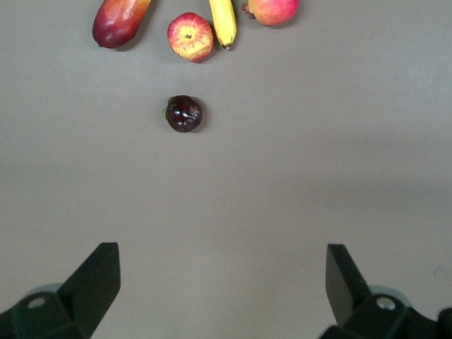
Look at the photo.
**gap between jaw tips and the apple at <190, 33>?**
approx 16.9 in

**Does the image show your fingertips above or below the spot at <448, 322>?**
above

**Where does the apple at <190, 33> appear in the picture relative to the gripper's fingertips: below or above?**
above

